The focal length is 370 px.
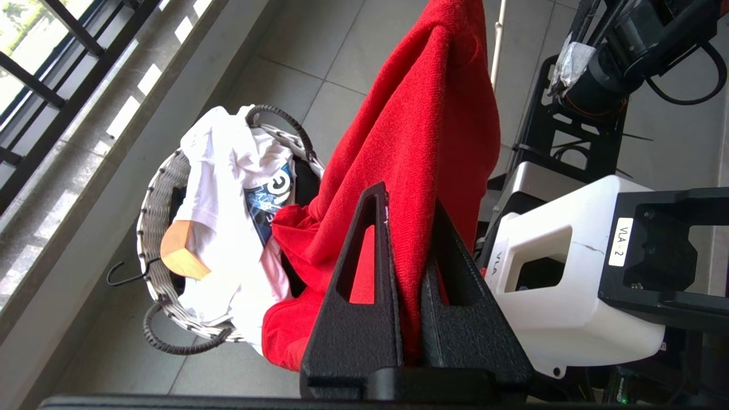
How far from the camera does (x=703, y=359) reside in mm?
457

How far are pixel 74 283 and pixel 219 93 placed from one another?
60.1 cm

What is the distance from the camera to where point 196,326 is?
0.618 m

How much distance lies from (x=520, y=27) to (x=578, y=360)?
124.0 centimetres

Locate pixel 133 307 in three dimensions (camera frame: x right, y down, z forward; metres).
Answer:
(-0.589, 0.249, 0.933)

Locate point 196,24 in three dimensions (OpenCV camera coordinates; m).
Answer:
(-0.397, -0.436, 0.865)

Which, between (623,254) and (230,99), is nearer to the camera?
(623,254)

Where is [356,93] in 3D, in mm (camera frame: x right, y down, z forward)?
(-29, -359, 1143)

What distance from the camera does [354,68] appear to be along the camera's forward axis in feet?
3.831

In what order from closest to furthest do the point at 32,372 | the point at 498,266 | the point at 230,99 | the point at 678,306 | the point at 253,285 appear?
the point at 678,306, the point at 498,266, the point at 253,285, the point at 32,372, the point at 230,99

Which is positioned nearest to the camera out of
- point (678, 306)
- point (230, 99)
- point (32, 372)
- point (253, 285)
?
point (678, 306)

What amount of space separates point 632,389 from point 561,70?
18.59 inches

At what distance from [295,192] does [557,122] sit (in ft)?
1.518

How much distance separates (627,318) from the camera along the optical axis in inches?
11.05

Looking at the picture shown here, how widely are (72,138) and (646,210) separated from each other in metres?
0.955

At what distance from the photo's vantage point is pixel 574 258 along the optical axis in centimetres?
33.4

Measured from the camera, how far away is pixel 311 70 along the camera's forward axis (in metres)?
1.156

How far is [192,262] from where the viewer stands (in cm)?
63.4

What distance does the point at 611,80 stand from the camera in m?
0.517

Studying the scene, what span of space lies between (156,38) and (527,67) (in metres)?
1.088

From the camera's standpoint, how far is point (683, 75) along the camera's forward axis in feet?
4.093

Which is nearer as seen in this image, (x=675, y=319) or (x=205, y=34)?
(x=675, y=319)

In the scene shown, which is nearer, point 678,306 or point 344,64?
point 678,306
